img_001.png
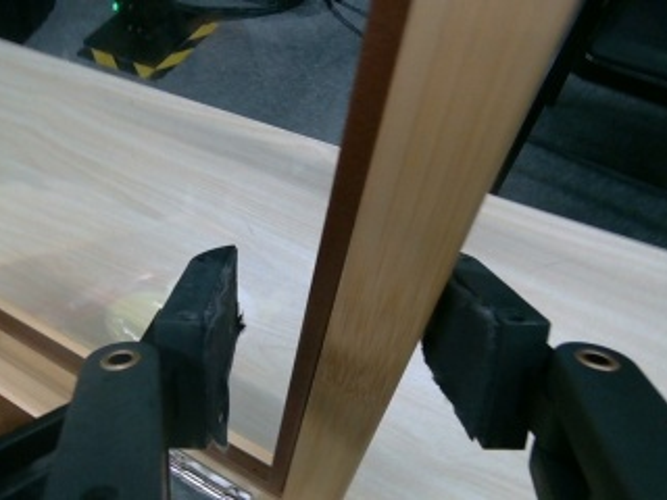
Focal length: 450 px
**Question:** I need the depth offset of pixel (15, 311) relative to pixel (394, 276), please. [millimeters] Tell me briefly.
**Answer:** Seen from the camera, pixel (15, 311) lies further off than pixel (394, 276) by about 95 millimetres.

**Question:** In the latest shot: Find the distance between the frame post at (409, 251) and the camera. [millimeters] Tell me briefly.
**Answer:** The estimated depth of the frame post at (409, 251) from the camera is 80 millimetres.

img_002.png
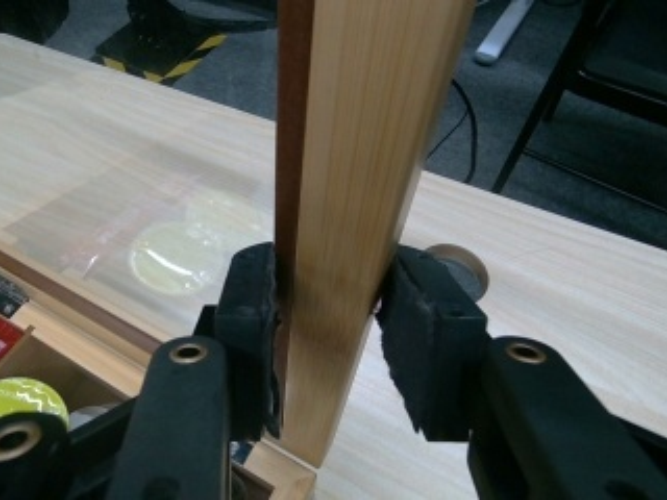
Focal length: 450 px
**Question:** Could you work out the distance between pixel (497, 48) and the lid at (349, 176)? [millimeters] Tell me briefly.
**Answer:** A string stretched from pixel (497, 48) to the lid at (349, 176) would measure 1648 millimetres.

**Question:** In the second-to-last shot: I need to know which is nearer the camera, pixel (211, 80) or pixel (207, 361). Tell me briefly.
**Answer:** Depth-wise, of pixel (211, 80) and pixel (207, 361), the nearer is pixel (207, 361).

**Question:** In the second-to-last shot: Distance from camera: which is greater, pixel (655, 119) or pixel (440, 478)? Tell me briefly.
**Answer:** Between pixel (440, 478) and pixel (655, 119), the one that lies farther from the camera is pixel (655, 119).

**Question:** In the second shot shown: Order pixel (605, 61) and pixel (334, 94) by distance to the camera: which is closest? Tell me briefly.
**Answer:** From the camera's viewpoint, the closer of pixel (605, 61) and pixel (334, 94) is pixel (334, 94).

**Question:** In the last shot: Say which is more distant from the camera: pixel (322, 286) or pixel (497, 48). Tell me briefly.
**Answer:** Of pixel (322, 286) and pixel (497, 48), the camera is farther from pixel (497, 48).

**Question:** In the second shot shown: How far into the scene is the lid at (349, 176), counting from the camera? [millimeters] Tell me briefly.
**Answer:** Relative to the camera, the lid at (349, 176) sits at a depth of 73 millimetres.

